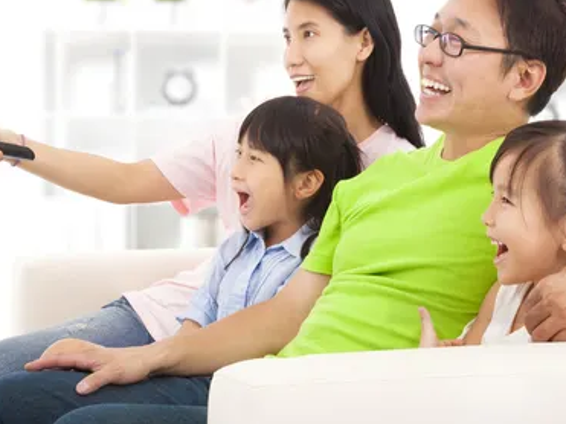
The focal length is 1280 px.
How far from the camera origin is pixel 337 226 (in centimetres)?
192

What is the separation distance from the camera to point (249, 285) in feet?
6.70

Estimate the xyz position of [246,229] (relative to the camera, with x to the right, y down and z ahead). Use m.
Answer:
(-0.06, 0.03, 2.15)

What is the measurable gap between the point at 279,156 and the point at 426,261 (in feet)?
1.30

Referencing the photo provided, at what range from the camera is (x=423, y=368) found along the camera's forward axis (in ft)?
4.37

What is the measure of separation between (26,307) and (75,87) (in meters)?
2.58

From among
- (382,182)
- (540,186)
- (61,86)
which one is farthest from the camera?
(61,86)

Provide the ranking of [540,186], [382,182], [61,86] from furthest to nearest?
1. [61,86]
2. [382,182]
3. [540,186]

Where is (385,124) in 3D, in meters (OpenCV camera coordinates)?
(0.19, -0.16, 2.38)

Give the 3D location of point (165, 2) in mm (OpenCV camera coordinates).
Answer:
(-449, -802, 4883)

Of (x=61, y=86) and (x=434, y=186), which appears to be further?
(x=61, y=86)

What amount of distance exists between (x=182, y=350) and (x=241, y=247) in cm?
33

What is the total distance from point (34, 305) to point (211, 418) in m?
1.31

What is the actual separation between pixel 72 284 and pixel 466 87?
1076 mm

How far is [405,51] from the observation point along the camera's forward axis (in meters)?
5.34

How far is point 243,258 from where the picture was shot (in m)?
2.11

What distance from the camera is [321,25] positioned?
7.77ft

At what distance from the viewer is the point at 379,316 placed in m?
1.75

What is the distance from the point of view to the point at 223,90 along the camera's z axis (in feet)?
15.9

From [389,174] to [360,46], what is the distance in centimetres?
52

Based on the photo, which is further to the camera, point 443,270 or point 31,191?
point 31,191

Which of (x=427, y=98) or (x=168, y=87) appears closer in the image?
(x=427, y=98)

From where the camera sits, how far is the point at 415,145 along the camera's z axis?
2.35 m
